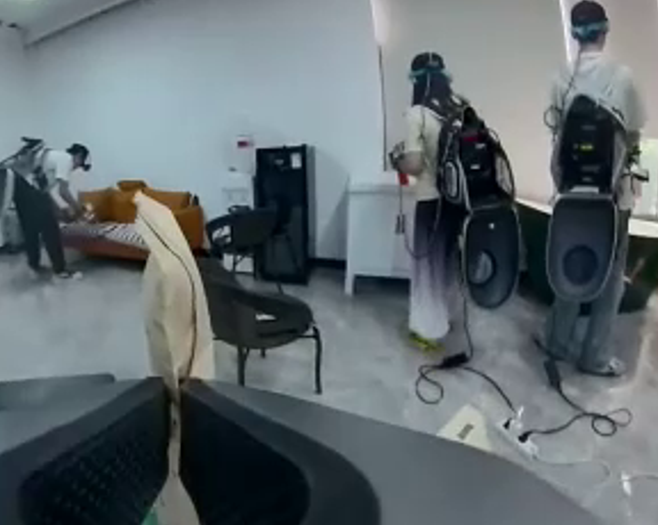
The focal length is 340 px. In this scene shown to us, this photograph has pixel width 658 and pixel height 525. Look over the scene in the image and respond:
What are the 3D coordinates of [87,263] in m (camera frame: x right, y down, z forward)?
(-2.210, 0.074, 2.709)

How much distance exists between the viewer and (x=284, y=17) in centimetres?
240.6

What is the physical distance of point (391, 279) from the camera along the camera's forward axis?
2.820 meters

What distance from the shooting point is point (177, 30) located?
245.7 cm

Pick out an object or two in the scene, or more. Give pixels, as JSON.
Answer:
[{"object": "toothbrush", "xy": [172, 286]}]

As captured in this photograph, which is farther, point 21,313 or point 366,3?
point 366,3

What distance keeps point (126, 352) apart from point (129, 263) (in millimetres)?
1472

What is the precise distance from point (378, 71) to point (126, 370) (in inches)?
104.60

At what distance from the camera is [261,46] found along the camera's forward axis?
8.173ft

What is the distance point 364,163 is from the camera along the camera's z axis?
2.762 m

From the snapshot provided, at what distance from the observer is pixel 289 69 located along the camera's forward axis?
8.353 ft

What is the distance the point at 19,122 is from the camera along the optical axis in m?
2.696

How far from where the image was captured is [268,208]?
2.303 m

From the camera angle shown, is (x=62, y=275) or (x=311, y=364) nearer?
(x=311, y=364)

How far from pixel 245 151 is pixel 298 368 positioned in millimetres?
1654

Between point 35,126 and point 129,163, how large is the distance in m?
1.578

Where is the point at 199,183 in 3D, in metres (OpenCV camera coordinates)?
(-1.126, -0.705, 2.902)

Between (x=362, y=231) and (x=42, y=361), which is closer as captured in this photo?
(x=42, y=361)
